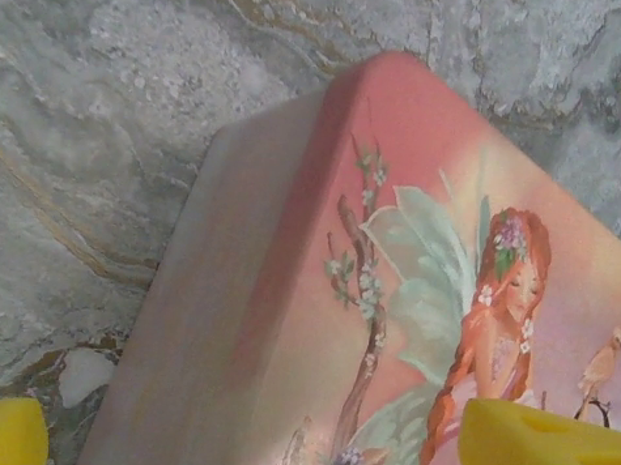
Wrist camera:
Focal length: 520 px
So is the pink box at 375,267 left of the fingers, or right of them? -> right
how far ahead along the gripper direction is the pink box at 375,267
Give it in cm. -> 3.7 cm
